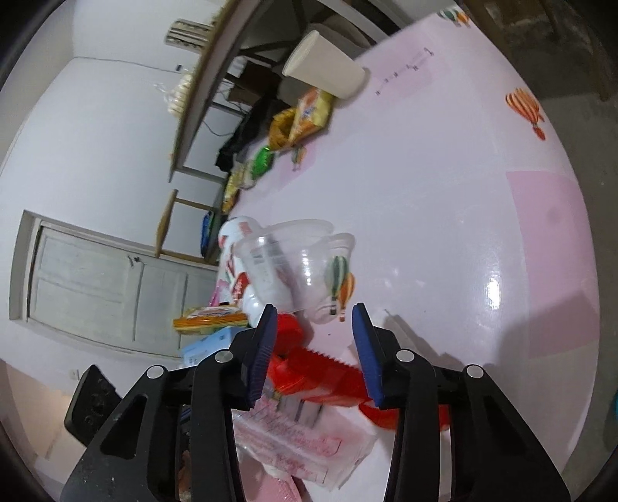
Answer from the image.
camera-to-point 291,316 distance (m): 0.201
measured distance point 240,304 to point 283,183 (m): 0.198
point 240,304 distance from viewpoint (m): 0.222
measured depth of point 441,133 (m): 0.138
more distant: point 485,232 or point 283,183: point 283,183
farther item, point 501,152 vs point 150,194: point 150,194
point 150,194 to point 291,316 dist (m): 1.751
